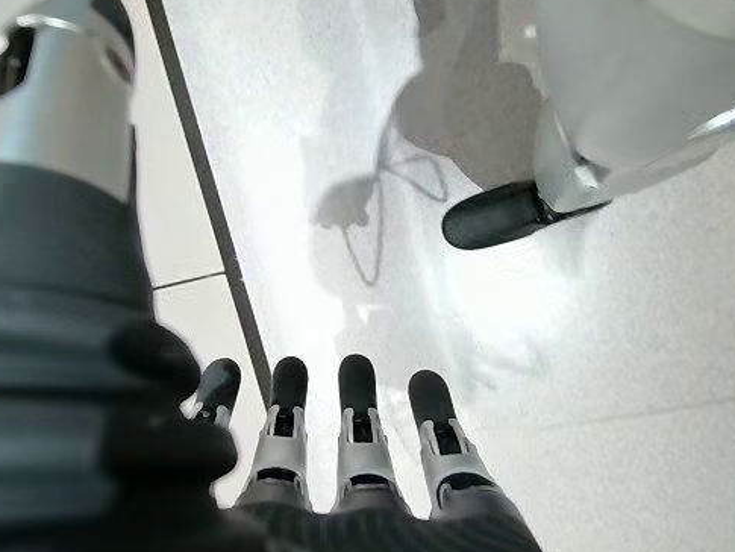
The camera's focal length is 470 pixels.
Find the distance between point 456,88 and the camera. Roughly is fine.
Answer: Approximately 575 millimetres.
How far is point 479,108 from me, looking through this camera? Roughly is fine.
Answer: Approximately 576 millimetres.
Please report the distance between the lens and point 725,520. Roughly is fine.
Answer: Approximately 594 millimetres.
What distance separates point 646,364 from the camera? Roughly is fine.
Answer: Approximately 591 millimetres.
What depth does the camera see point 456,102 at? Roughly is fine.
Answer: Approximately 576 millimetres.
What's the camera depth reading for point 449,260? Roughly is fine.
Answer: Approximately 588 millimetres.
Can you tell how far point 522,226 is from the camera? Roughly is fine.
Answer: Approximately 574 millimetres.
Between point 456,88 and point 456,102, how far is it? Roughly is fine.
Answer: Approximately 15 millimetres.
